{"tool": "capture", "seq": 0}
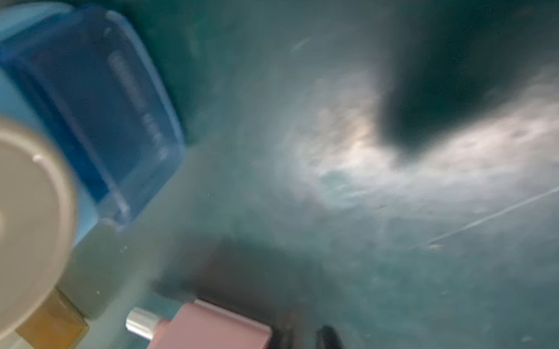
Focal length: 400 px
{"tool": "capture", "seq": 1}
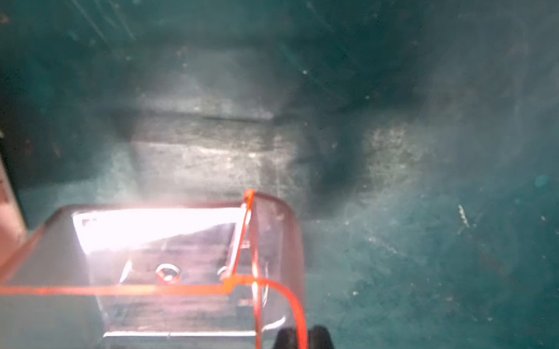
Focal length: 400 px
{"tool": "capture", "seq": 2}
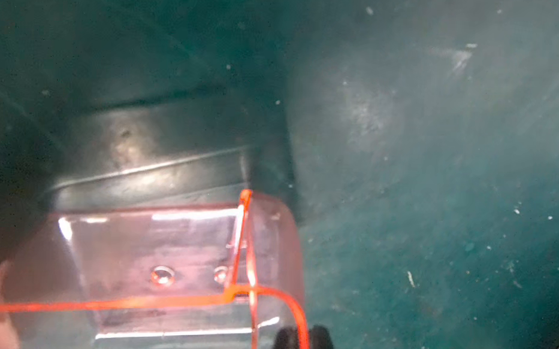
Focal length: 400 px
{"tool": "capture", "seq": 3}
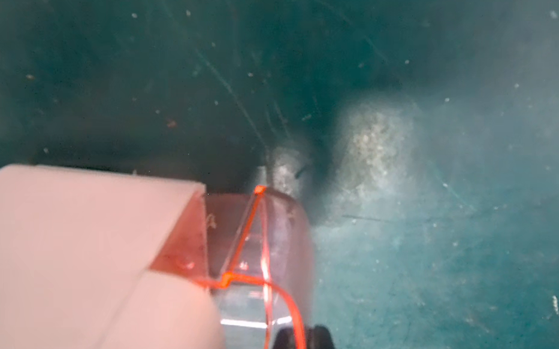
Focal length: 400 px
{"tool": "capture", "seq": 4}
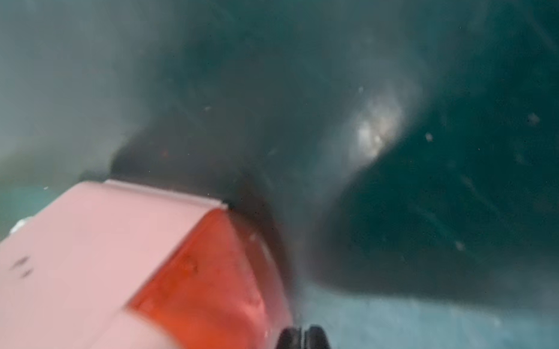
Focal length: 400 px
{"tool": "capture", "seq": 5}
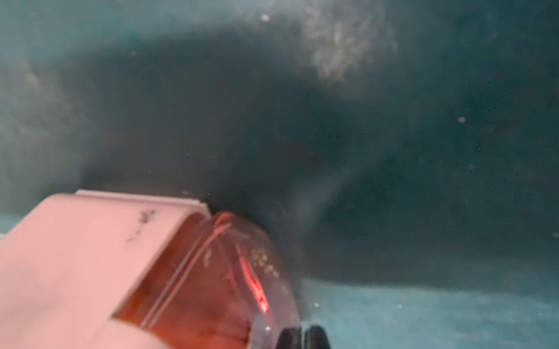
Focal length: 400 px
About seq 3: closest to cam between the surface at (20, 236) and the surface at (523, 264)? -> the surface at (20, 236)
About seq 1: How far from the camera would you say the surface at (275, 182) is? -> roughly 4.5 inches
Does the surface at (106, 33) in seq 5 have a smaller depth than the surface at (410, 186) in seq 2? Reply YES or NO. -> YES
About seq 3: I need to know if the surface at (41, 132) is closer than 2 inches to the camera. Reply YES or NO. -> NO
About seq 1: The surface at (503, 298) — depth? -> roughly 5.1 inches
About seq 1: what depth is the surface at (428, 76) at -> roughly 3.7 inches
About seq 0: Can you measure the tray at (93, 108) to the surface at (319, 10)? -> roughly 2.5 inches
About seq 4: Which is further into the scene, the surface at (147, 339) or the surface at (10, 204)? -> the surface at (10, 204)
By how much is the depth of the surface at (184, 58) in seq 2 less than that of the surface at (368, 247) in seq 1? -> 1.6 inches
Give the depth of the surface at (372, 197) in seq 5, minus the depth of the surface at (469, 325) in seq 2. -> -3.2 inches
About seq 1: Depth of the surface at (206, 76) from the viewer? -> roughly 3.9 inches
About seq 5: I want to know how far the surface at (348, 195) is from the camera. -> roughly 3.4 inches
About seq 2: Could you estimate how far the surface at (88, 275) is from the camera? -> roughly 4.3 inches
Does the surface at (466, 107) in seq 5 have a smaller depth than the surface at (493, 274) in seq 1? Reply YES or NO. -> YES
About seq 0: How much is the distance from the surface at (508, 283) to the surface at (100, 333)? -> roughly 13.1 inches
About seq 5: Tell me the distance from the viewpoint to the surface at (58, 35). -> roughly 3.4 inches
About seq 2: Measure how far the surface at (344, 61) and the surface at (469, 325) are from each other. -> roughly 4.9 inches
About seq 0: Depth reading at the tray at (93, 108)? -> roughly 4.2 inches
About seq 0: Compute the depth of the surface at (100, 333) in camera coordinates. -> roughly 13.9 inches
